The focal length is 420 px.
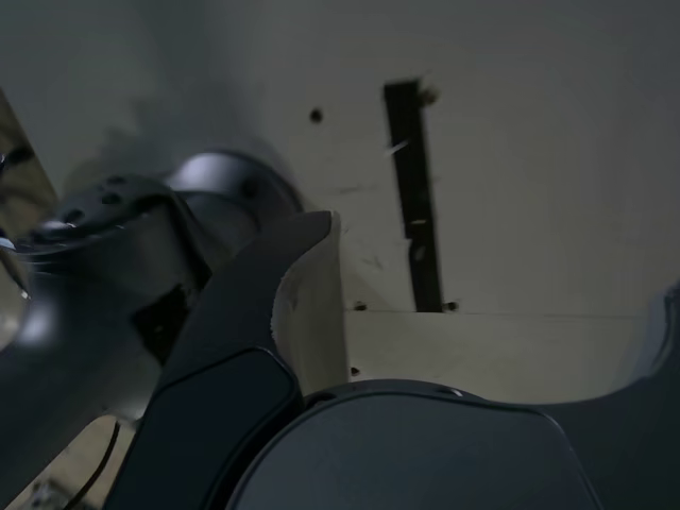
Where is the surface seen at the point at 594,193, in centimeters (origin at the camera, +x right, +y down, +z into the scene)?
(13.5, -3.2, 21.5)

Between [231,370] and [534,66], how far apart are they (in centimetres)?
20.0

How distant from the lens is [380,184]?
24.8 centimetres

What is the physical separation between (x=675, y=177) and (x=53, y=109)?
1.260ft

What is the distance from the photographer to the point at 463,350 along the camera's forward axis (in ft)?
0.96

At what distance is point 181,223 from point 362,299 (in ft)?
0.45

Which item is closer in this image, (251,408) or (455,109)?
(251,408)

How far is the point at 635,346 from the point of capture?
0.25 meters

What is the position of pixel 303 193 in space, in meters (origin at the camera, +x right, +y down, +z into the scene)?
(-0.022, -0.040, 0.268)

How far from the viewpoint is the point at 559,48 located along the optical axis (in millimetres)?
189

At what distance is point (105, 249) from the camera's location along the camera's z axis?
181 mm

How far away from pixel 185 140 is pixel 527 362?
0.901ft

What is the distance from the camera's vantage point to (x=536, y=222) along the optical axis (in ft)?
0.76

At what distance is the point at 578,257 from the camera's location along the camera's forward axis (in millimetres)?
235

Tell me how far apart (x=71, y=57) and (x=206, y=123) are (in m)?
0.10

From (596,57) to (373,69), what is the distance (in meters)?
0.10

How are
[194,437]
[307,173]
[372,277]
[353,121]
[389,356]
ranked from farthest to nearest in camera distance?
[389,356] → [372,277] → [307,173] → [353,121] → [194,437]

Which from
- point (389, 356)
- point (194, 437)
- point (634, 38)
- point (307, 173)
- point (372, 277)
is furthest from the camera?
point (389, 356)

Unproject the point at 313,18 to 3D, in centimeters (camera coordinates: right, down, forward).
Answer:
(-1.2, -12.2, 21.3)

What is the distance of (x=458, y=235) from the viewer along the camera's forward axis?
250mm

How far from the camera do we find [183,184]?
10.56 inches

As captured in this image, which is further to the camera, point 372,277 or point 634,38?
point 372,277
